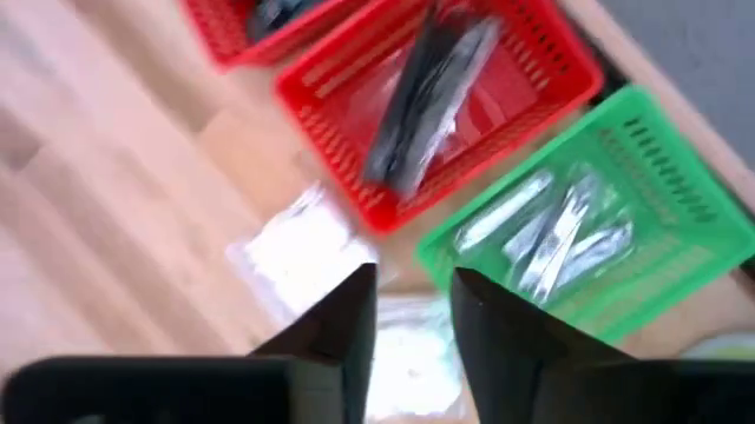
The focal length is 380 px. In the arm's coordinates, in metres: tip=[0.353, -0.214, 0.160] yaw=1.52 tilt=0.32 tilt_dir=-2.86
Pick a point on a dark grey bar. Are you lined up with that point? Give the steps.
Dark grey bar: pixel (426, 95)
Spot straight below the gripper: (417, 225)
Offset right in the picture ~ 0.005 m
Offset up in the picture ~ 0.086 m
Picture right, in the arm's axes = (cos(yaw), sin(yaw)) = (cos(1.52), sin(1.52)) = (0.051, 0.999)
Picture up, in the arm's axes = (-sin(yaw), cos(yaw)) = (-0.999, 0.051)
Move = offset right * picture right + offset up * picture up = 0.005 * (0.051, 0.999) + 0.086 * (-0.999, 0.051) = (-0.086, 0.009) m
New position = tip + move = (0.353, -0.214) + (-0.086, 0.009) = (0.267, -0.205) m
Length of the move = sqrt((-0.086)**2 + 0.009**2) = 0.086 m
Lined up (within 0.02 m)? 0.086 >= 0.02, so no
